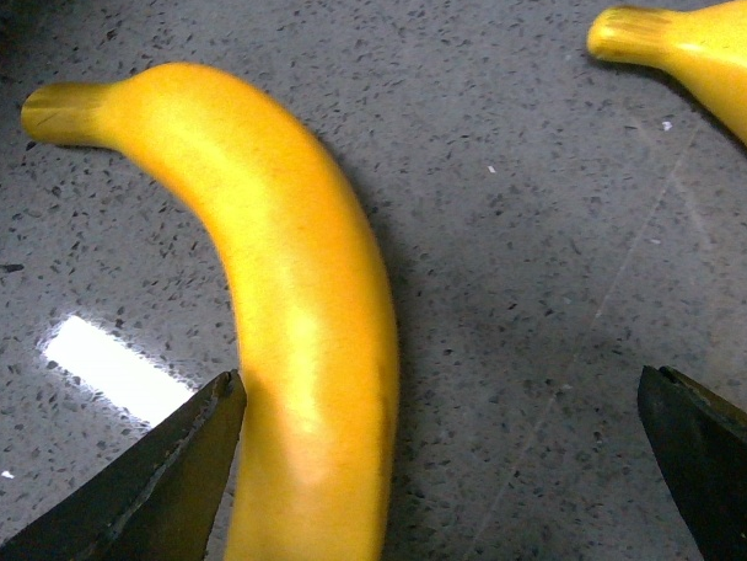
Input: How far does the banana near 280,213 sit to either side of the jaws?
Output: 3.3 cm to the left.
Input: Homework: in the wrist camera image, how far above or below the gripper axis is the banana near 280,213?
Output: 2.4 cm up.
